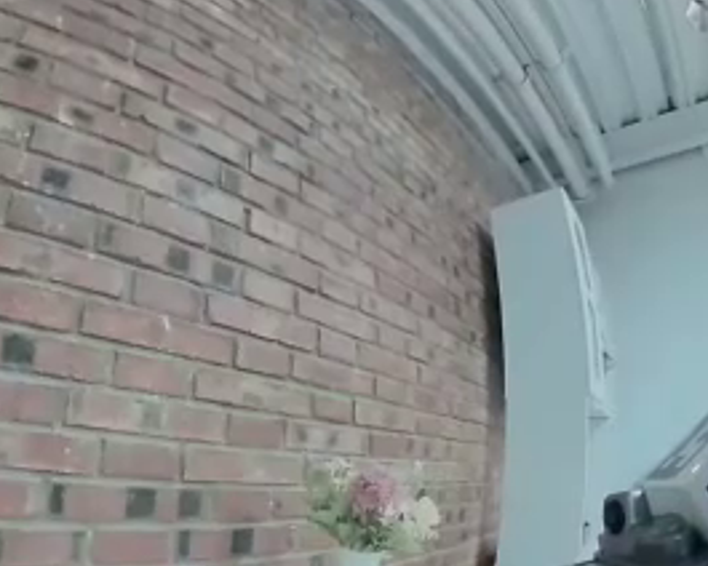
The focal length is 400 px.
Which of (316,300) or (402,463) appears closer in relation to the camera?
(316,300)

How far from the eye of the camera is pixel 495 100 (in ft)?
6.466

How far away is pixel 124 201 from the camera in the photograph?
52.6 cm

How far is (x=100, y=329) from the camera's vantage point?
44.6 cm

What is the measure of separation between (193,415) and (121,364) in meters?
0.134

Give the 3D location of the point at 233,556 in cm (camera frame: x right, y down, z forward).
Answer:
(-16.0, 42.2, 51.3)

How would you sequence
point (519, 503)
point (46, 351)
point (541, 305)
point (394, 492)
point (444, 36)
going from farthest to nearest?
1. point (444, 36)
2. point (541, 305)
3. point (519, 503)
4. point (394, 492)
5. point (46, 351)

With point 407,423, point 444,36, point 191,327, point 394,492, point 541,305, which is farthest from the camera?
point 444,36

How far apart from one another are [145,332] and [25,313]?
16.7cm

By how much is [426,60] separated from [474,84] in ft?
0.918

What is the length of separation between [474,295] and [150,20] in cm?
122.5

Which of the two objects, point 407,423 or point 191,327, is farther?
point 407,423

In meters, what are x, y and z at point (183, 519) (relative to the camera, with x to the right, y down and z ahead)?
(-0.223, 0.332, 0.465)

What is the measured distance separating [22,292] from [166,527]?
37.8 centimetres

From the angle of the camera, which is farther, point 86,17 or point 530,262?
point 530,262

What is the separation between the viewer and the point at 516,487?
123.8 centimetres

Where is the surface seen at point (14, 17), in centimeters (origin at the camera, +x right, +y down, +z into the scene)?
(-47.4, -46.6, 45.6)

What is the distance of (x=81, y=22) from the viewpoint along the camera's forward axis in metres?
0.551

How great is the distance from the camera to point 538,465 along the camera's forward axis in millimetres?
1239

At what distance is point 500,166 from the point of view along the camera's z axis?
7.401 feet

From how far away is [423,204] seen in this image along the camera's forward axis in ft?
4.300

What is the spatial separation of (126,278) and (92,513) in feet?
1.071

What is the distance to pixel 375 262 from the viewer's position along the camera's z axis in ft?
3.305
